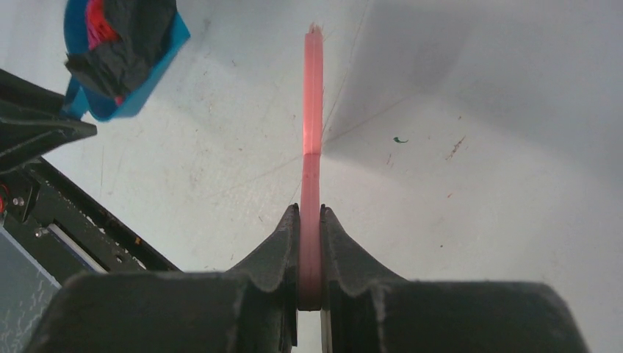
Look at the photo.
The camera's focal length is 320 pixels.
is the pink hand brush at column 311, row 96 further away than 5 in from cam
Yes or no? Yes
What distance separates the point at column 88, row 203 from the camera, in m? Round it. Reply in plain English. The point at column 88, row 203 lies at roughly 0.43 m from the camera.
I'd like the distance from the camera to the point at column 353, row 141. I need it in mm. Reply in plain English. The range from the camera to the point at column 353, row 141 is 293 mm.
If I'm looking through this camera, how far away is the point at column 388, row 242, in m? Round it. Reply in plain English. The point at column 388, row 242 is at a depth of 0.29 m.
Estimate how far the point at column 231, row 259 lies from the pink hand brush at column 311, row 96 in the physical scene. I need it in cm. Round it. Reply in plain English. The distance from the pink hand brush at column 311, row 96 to the point at column 231, row 259 is 24 cm.
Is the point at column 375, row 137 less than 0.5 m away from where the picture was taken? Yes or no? Yes
